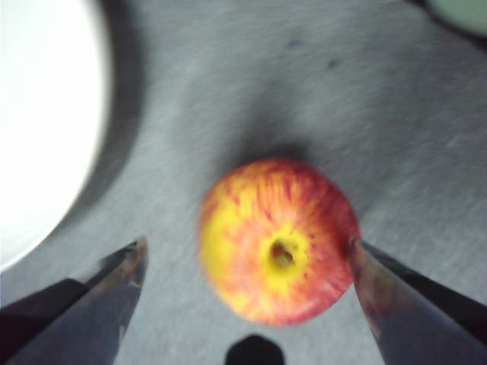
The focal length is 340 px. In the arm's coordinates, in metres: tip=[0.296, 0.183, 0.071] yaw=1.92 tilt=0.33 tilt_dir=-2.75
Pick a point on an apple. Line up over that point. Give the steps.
Apple: at (278, 226)
Going straight down, the gripper lands at: (249, 247)
Error right in the image: about 0.011 m
Error up in the image: about 0.009 m
Image right, in the arm's axes = (cos(yaw), sin(yaw)) = (cos(1.92), sin(1.92)) = (-0.342, 0.940)
Image up, in the arm's axes = (-sin(yaw), cos(yaw)) = (-0.940, -0.342)
Move = error right * image right + error up * image up = 0.011 * (-0.342, 0.940) + 0.009 * (-0.940, -0.342) = (-0.012, 0.007) m
Target = tip + move = (0.296, 0.183) + (-0.012, 0.007) = (0.284, 0.190) m
Length of the move = sqrt((-0.012)^2 + 0.007^2) = 0.014 m
Already lined up (within 0.02 m)? 0.014 < 0.02, so yes
